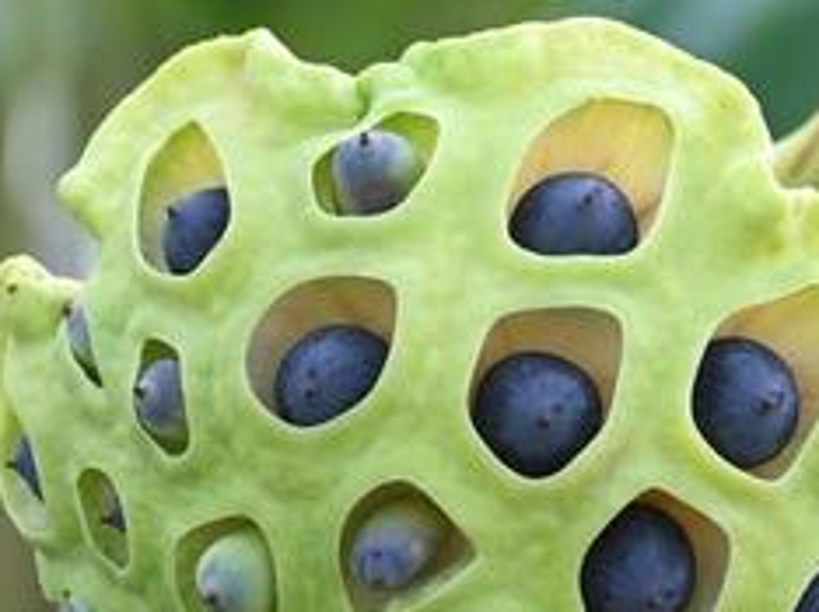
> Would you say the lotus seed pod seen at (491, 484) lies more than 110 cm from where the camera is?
nope
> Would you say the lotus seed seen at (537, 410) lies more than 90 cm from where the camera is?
nope
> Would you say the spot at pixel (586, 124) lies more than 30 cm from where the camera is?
yep
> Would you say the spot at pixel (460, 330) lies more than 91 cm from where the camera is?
nope
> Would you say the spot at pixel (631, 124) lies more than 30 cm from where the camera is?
yep
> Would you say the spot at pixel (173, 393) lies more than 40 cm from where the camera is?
yep
